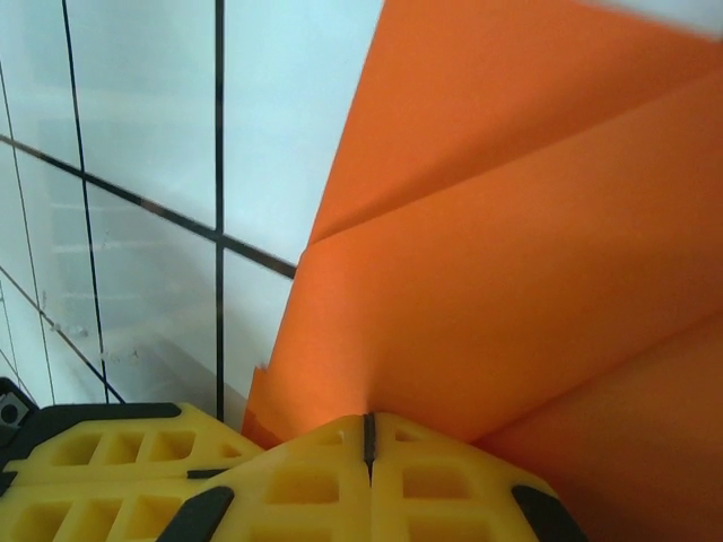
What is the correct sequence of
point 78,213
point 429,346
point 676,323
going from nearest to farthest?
point 676,323, point 429,346, point 78,213

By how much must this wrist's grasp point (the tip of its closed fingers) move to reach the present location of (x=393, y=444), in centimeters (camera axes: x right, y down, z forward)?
(0.3, -0.6, -1.7)

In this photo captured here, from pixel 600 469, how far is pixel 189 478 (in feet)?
0.289

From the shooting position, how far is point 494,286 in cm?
7.1

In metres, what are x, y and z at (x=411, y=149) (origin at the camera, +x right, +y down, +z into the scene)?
(0.009, -0.022, 0.077)

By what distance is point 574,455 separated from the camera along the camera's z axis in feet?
0.225

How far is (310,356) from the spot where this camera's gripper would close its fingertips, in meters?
0.023

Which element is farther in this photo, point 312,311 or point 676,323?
point 312,311

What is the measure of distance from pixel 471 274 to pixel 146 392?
0.160 meters

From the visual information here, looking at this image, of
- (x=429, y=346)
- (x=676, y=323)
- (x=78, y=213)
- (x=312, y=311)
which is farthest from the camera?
(x=78, y=213)

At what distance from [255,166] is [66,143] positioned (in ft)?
0.432

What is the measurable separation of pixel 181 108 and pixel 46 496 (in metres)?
0.101

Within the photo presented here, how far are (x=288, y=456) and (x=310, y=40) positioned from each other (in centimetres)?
7.7

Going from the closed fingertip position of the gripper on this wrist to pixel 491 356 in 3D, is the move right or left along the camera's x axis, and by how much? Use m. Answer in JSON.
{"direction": "right", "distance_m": 0.020}

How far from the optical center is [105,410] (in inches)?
4.90

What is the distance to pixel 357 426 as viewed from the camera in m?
0.083

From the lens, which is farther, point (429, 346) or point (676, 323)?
point (429, 346)

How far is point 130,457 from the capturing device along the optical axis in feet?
0.385

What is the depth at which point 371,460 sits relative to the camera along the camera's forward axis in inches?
2.78

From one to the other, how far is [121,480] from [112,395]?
0.418 feet

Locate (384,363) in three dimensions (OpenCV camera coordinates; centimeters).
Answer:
(0.5, 1.7, 8.6)

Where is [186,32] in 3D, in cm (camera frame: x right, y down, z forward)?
(-4.5, -6.3, 11.4)

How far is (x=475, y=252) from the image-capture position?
0.237 feet

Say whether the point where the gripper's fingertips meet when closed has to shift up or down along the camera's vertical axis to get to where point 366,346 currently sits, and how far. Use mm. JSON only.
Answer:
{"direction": "up", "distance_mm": 20}

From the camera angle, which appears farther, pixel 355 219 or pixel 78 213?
pixel 78 213

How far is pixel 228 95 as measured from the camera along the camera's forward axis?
0.108 meters

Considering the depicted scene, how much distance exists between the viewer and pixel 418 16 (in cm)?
7.1
